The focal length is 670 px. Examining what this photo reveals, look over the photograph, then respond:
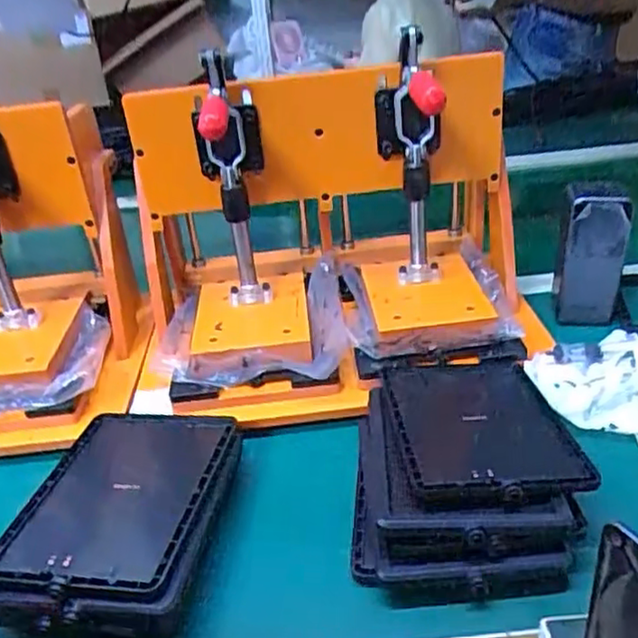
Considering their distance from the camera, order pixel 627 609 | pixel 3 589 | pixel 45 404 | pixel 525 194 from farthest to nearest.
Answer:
pixel 525 194
pixel 45 404
pixel 3 589
pixel 627 609

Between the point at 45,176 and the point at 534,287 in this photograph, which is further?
the point at 534,287

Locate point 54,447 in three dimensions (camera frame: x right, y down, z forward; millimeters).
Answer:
(-220, 107, 557)

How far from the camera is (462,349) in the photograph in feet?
1.85

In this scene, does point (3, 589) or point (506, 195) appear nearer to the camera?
point (3, 589)

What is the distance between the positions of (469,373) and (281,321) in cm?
16.9

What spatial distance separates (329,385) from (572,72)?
1.17 meters

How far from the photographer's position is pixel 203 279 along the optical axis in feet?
2.30

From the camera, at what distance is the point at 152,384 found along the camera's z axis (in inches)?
22.96

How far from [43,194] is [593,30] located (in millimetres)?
1088

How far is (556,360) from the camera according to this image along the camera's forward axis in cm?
56.1

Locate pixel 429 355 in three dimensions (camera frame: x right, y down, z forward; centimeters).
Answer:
(9.4, 3.1, 56.6)

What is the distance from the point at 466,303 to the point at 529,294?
186mm

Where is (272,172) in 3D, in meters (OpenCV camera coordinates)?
(-0.043, -0.137, 0.629)

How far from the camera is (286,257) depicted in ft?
2.36

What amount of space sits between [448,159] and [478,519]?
0.37 metres

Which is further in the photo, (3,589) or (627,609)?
(3,589)

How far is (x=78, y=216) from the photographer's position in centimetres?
62.2

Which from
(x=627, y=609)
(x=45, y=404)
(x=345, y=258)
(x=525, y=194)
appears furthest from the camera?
(x=525, y=194)

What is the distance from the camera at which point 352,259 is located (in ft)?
2.27

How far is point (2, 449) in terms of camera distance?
558 millimetres

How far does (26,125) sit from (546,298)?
54.2 centimetres

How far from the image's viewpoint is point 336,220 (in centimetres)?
78.9
